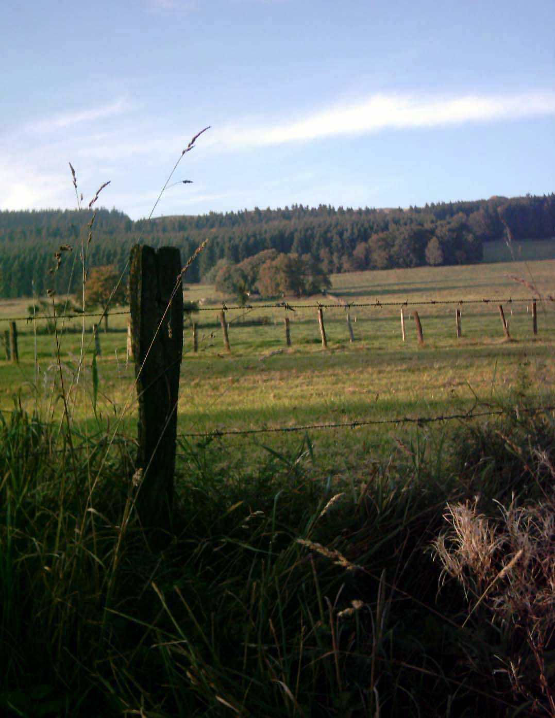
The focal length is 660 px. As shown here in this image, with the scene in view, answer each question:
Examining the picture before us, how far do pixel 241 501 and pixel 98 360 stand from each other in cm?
1654

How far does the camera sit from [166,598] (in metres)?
2.46

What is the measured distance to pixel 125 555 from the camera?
103 inches

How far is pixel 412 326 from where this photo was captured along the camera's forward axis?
3922 cm

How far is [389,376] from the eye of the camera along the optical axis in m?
14.6

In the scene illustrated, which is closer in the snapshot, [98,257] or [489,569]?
[489,569]

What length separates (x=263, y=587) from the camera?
2.36 m

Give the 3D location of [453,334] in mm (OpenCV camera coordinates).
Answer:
(7739, -1067, 29031)

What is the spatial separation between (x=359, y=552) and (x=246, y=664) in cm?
71

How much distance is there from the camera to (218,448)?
3445 millimetres

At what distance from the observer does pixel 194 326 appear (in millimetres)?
17672

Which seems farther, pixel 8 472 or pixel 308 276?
pixel 308 276

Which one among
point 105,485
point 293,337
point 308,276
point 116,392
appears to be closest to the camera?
point 105,485

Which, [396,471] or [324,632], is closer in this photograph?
[324,632]

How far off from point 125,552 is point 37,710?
637 mm

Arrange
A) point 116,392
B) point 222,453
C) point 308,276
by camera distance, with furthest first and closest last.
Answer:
point 308,276 > point 116,392 > point 222,453

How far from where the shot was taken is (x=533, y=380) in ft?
15.6

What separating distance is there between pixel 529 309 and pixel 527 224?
23.7m

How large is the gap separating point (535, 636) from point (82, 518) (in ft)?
5.75

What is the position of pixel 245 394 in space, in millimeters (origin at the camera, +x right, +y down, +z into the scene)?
(-600, 658, 12375)

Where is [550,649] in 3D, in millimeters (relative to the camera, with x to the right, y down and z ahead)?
(1013, 1078, 2445)

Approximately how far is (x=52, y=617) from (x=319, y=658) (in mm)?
933

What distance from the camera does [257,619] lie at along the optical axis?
2338 millimetres
